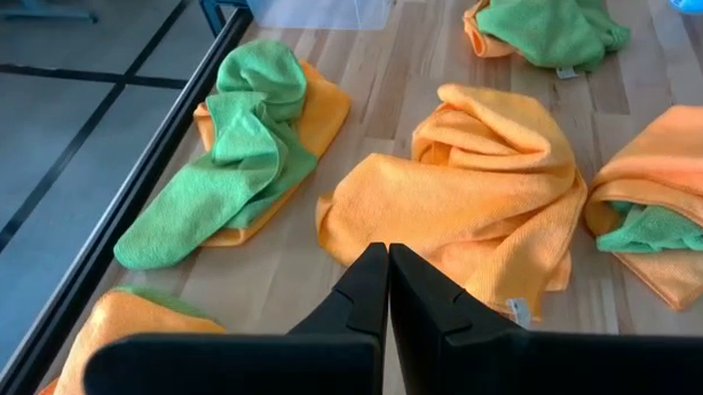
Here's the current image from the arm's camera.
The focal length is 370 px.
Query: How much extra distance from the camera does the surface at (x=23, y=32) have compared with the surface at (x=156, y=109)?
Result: 54.2 cm
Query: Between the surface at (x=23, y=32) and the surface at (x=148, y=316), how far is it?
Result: 305.7 cm
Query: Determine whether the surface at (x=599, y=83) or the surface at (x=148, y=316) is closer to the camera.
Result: the surface at (x=148, y=316)
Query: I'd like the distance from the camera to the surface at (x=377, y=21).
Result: 55.7 cm
